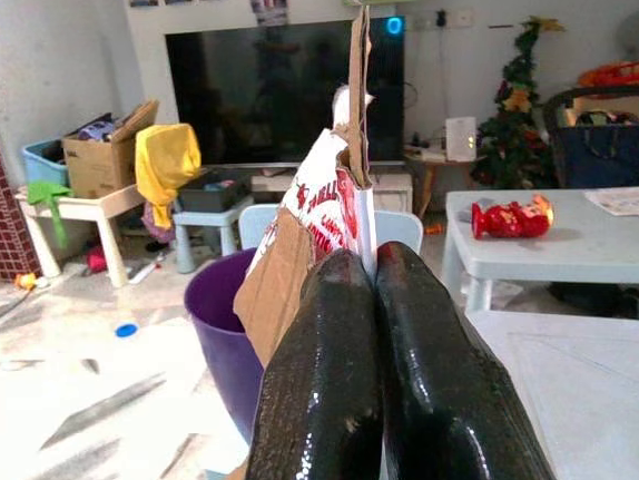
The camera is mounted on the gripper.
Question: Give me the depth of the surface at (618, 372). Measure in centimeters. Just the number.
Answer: 25.2

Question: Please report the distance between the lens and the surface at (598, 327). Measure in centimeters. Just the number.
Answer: 28.9

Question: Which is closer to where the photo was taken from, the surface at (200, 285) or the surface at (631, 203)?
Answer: surface at (200, 285)

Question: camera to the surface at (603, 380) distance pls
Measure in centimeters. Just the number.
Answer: 24.7

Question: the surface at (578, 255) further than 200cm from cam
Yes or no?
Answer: no

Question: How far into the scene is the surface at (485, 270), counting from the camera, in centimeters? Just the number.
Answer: 99.5

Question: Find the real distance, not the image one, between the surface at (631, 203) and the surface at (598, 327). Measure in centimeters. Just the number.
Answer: 115.9

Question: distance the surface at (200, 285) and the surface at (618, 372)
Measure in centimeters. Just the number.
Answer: 62.9

